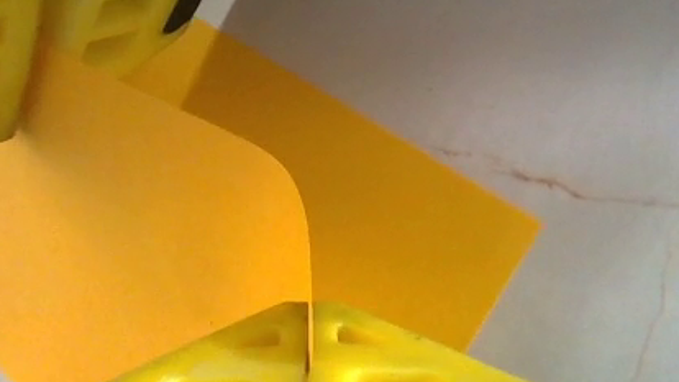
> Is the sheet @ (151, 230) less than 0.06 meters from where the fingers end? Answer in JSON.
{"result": true}
